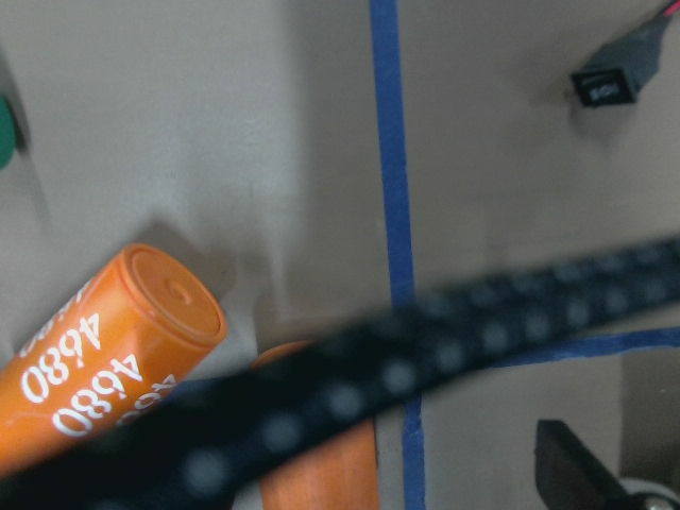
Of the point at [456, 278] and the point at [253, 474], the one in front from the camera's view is the point at [253, 474].
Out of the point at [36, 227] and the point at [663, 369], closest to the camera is the point at [36, 227].
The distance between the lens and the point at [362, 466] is 18.4 centimeters.
